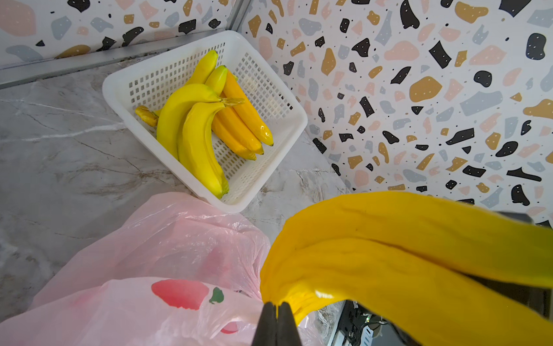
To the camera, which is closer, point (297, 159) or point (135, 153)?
point (135, 153)

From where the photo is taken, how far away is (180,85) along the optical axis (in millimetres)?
449

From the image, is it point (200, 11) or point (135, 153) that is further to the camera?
point (200, 11)

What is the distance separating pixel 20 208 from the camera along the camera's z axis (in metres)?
0.292

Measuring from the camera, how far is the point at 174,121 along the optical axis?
389 mm

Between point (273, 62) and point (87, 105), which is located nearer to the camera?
point (87, 105)

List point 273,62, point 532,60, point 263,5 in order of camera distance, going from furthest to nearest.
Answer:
1. point 273,62
2. point 263,5
3. point 532,60

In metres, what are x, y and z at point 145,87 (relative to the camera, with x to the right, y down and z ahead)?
(-0.218, -0.132, 0.378)

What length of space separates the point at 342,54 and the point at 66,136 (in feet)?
2.009

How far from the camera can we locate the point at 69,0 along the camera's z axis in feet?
1.186

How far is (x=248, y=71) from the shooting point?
55.9 cm

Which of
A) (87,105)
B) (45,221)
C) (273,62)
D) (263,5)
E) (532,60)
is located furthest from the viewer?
(273,62)

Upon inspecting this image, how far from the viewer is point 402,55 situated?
54.4 centimetres

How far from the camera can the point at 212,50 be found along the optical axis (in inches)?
16.77

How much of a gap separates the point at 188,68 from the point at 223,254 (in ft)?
1.112

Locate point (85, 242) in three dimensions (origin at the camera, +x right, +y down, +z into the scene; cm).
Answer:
(-27.5, 9.5, 31.4)

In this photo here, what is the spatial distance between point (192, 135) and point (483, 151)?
0.682m

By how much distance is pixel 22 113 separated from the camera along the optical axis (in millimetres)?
335

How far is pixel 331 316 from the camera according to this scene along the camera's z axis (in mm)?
501

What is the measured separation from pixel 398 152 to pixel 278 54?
17.80 inches

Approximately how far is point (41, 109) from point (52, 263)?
222 mm

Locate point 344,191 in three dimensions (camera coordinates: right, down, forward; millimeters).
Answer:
(221, 59, 711)
